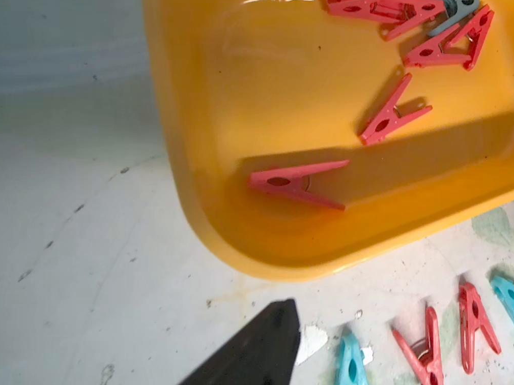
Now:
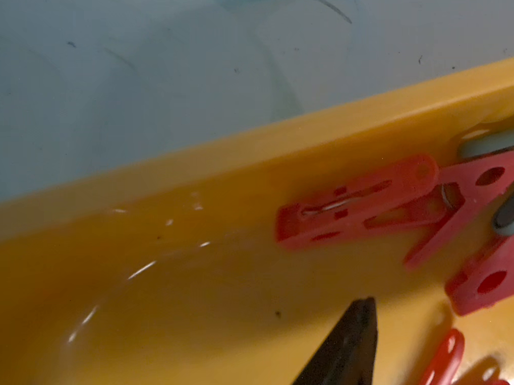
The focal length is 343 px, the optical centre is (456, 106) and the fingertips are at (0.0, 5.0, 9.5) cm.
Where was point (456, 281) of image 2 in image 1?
[409, 49]
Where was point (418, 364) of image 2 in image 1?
[385, 90]
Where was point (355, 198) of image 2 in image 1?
out of view
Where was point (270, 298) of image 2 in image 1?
[316, 39]
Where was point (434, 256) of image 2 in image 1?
[397, 39]
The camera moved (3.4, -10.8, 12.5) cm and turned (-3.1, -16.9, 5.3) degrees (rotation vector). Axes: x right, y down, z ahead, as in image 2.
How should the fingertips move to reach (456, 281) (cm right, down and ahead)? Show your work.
In image 1: (409, 49)
Lens distortion: small, but non-square pixels can throw off triangulation
Depth ≈ 12.5 cm
Right of the camera ≈ 0.0 cm
Down from the camera ≈ 5.9 cm
From the fingertips = (right, down, depth) − fingertips = (0.0, 5.9, 12.5) − (0.0, 5.0, 9.5) = (0.0, 0.9, 3.0) cm
Would closing now pinch that exact spot? no
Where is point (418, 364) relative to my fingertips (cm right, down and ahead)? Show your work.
In image 1: (385, 90)
Lens distortion: small
Without the rotation = (385, 90) rotated by (3.1, 16.9, -5.3) degrees = (485, 74)
Shift in y = 74 − 364 = -290 px
Pixels from centre = 74 − 106 = -32 px
Depth = (focal length × move down − pixels from centre × move ahead) / shift = (343 × (-10.8) − (-32) × 12.5) / (-290) = (-3704.4 − (-400)) / (-290) = -3304.4 / (-290) = 11.4 cm
Right of the camera ≈ -1.3 cm
Down from the camera ≈ 8.0 cm
From the fingertips = (right, down, depth) − fingertips = (-1.3, 8.0, 11.4) − (0.0, 5.0, 9.5) = (-1.3, 3.0, 1.9) cm
Would closing now pinch that exact spot? no
